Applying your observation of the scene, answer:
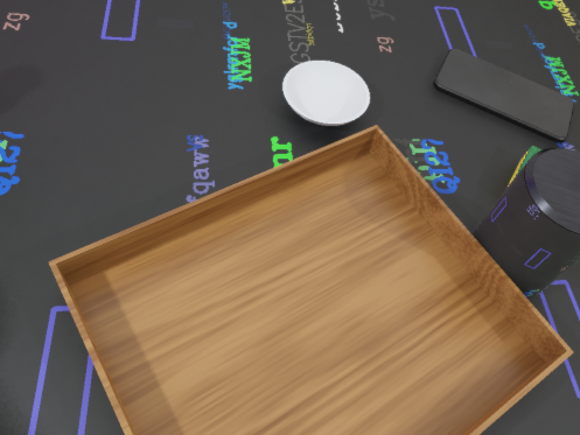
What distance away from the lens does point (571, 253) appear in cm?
33.7

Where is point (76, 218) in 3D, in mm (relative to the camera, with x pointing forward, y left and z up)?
(407, 160, 0)

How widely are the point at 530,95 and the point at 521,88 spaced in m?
0.013

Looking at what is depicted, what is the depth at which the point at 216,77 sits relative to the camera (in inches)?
19.75

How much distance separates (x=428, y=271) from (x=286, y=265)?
0.115 meters

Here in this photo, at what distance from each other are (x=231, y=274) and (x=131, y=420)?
0.114 m

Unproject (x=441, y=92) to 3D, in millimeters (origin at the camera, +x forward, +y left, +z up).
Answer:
(527, -161, 133)

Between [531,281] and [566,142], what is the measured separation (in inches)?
8.31

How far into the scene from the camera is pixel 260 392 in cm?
34.9

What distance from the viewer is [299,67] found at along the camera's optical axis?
0.492m

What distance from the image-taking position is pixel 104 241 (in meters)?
0.359

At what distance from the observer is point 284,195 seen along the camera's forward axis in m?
0.433

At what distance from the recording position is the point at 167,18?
539mm

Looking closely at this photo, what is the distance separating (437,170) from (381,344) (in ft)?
0.595

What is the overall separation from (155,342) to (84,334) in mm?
49

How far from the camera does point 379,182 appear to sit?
451mm

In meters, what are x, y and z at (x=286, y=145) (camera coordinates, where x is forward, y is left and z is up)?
(0.466, 0.002, 0.066)

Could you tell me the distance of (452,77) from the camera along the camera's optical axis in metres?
0.529
